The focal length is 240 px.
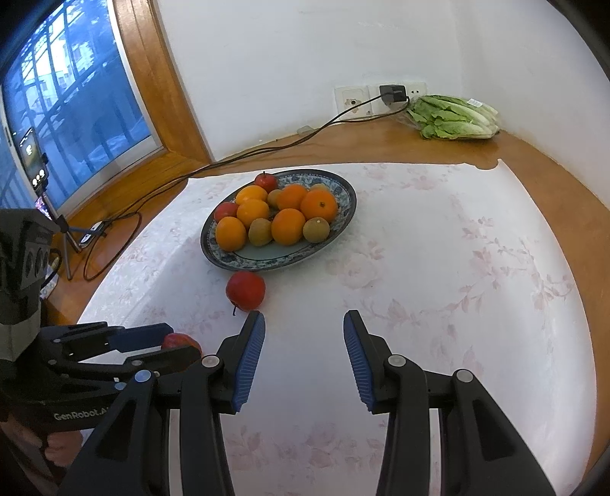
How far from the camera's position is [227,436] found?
0.117 meters

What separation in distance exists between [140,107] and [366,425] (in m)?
0.720

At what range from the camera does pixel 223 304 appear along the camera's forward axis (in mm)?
198

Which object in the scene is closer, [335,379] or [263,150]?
[335,379]

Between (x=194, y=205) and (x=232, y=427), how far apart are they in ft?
1.099

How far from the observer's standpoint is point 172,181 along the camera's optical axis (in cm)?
49.9

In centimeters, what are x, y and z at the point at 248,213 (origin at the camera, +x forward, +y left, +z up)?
(23.4, 5.8, 4.5)

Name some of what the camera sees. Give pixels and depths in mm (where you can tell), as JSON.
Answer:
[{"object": "wooden table", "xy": [553, 172]}, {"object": "charger", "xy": [393, 94], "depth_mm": 410}, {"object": "tripod", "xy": [64, 224]}]

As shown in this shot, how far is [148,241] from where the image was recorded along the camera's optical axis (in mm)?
315

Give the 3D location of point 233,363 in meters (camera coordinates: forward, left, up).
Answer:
(0.077, 0.026, -0.039)

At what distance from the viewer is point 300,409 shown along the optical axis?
0.413ft

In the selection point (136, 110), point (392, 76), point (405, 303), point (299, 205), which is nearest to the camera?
point (405, 303)

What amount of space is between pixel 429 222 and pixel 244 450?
24.8 centimetres

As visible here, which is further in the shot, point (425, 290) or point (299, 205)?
point (299, 205)

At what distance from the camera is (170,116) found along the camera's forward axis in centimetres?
40.0

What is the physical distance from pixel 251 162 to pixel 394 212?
0.332m

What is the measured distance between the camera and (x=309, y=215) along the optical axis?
0.706ft

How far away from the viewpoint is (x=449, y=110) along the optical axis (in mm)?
338
